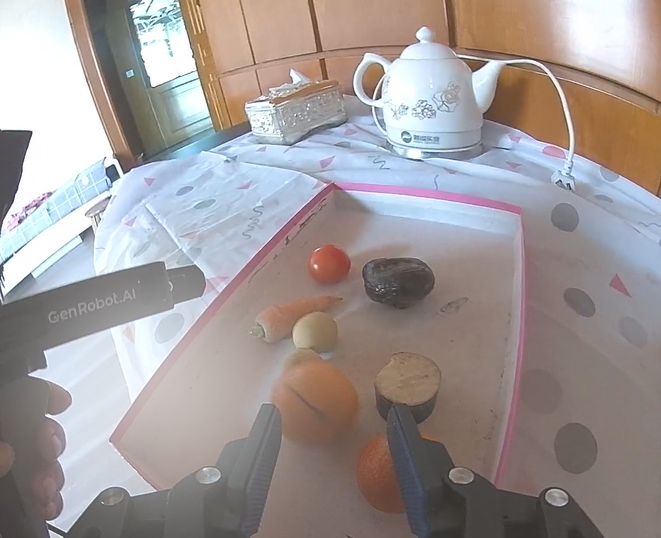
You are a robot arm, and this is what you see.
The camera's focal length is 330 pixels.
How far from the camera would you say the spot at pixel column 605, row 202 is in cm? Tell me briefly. Close to 31.0 centimetres.
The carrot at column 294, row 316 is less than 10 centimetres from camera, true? nope
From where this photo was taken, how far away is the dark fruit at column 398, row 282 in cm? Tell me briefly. Depth: 20.2 centimetres.
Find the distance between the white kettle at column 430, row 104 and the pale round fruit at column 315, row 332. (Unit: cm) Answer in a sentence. The distance is about 35.2 centimetres.
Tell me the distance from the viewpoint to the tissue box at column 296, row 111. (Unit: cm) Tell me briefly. Estimated at 57.0 centimetres.
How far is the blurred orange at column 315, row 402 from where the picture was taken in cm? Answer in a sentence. Its depth is about 13.9 centimetres.
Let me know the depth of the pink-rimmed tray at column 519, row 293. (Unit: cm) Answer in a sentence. The camera is 18.7 centimetres from the pink-rimmed tray at column 519, row 293.
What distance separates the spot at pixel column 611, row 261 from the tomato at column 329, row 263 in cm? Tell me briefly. About 26.7 centimetres, straight-line.
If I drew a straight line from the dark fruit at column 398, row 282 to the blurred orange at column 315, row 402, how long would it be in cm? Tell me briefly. ~9.4 centimetres
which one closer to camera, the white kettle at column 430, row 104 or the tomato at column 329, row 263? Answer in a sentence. The tomato is the nearer one.
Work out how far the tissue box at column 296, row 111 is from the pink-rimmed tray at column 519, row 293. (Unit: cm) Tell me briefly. Looks like 52.6 centimetres.
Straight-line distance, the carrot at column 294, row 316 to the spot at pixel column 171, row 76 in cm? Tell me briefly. Somewhere around 440.0 centimetres.
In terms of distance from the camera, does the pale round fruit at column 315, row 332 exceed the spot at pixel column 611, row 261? nope
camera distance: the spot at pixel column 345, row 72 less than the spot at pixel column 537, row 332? nope
